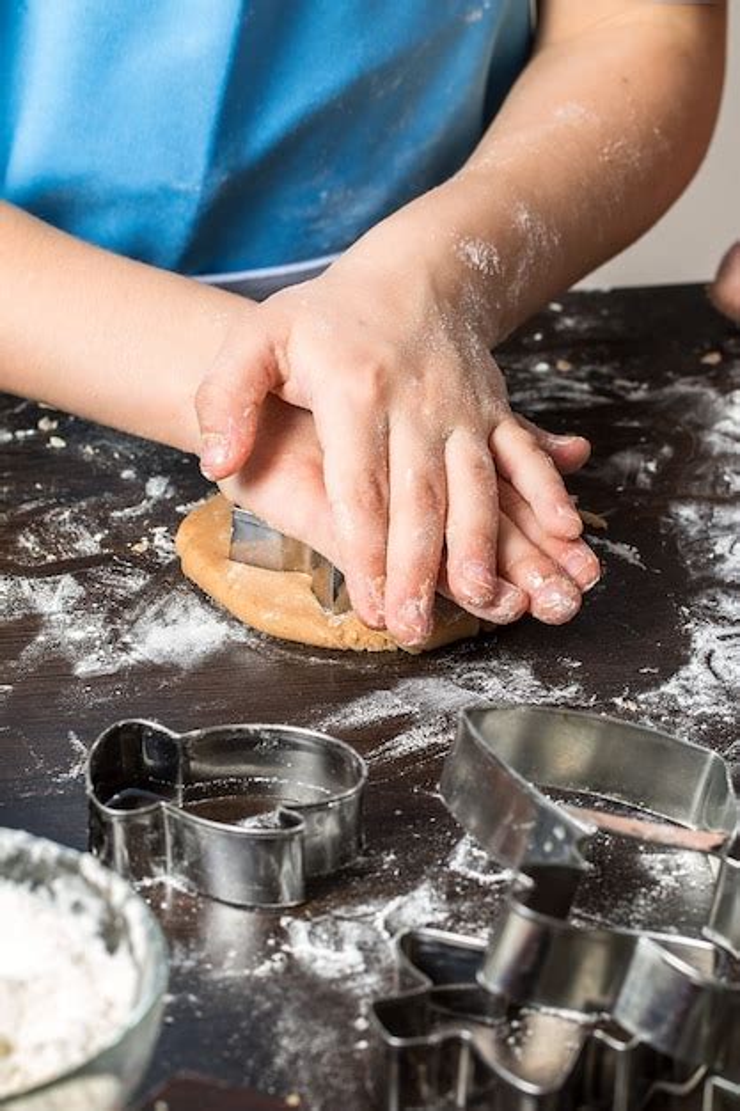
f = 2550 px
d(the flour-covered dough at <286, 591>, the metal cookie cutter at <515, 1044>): 9.0 inches
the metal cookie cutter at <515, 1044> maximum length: 3.6 inches
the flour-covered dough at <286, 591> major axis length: 3.9 inches
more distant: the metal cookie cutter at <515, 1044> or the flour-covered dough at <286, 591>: The flour-covered dough
